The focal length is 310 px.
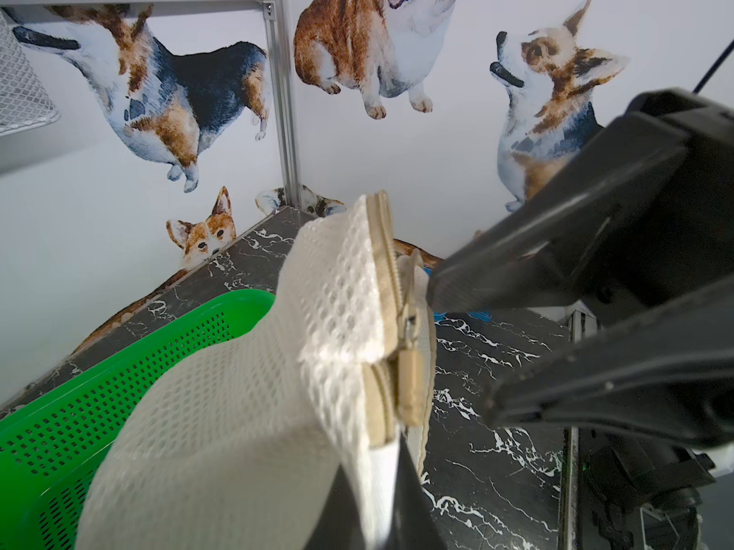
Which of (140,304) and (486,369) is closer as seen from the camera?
(486,369)

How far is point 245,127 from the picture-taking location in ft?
2.129

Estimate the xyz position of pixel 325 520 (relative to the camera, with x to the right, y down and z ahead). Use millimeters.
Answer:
(-8, 47, 64)

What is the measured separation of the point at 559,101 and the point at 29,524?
0.840m

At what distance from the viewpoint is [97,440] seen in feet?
1.299

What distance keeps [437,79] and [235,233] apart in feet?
1.740

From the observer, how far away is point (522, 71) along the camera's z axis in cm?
46.3

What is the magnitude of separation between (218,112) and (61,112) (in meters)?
0.234

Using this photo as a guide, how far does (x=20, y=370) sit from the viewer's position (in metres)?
0.463

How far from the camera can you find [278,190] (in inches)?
31.75

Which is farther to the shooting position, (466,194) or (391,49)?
(466,194)

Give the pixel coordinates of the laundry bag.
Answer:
[257,381]

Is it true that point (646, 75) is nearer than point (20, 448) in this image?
No

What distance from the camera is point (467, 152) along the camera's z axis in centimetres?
57.2

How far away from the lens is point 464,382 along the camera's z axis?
0.508 m

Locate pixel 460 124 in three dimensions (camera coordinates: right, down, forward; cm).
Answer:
(17.1, -25.7, 55.1)

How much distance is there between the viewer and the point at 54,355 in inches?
19.49

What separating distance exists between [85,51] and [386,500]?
57.9 centimetres
